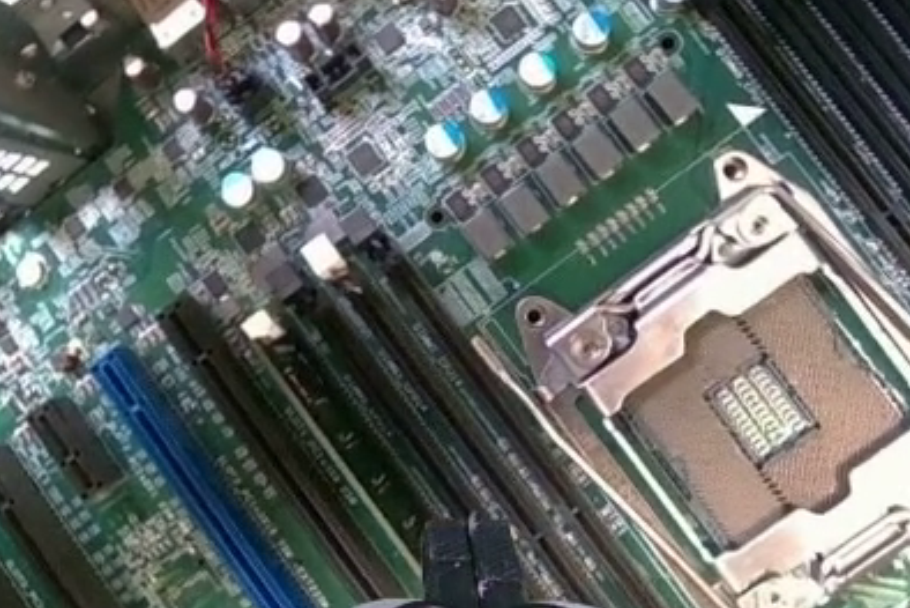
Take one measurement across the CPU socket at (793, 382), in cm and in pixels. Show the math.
Real size ~ 7.1 cm
Endpoints: (653, 512), (891, 293)
Size in the image = sqrt((891 - 653)**2 + (512 - 293)**2) = 323 px
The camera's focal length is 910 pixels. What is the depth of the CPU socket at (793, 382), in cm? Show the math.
Distance from the camera = focal length * real size / size in the image = 910 * 7.1 / 323 = 20.0 cm
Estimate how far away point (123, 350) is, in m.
0.219
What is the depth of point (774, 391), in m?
0.204
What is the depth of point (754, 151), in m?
0.206
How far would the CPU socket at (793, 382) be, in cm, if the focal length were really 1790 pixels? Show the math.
Distance from the camera = focal length * real size / size in the image = 1790 * 7.1 / 323 = 39.3 cm
